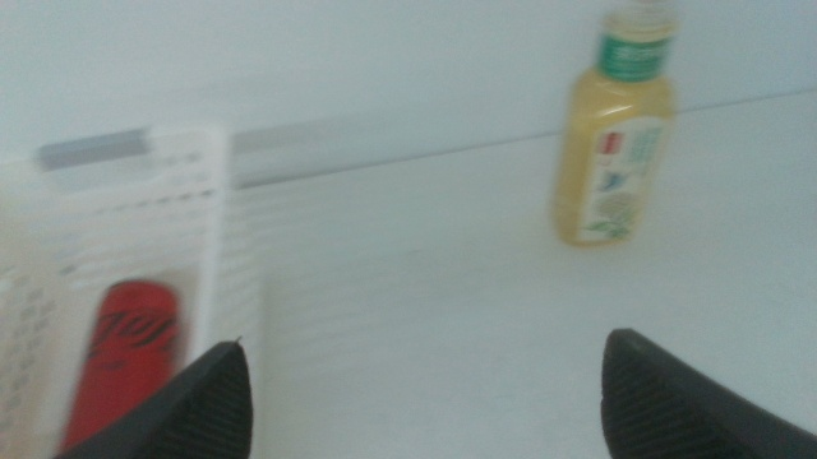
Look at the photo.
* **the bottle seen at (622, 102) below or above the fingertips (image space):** above
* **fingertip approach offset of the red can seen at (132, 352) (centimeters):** 21
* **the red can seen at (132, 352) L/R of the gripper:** left
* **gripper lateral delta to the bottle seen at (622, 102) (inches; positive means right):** +5
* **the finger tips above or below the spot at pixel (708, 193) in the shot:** below
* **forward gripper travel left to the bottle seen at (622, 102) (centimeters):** 25
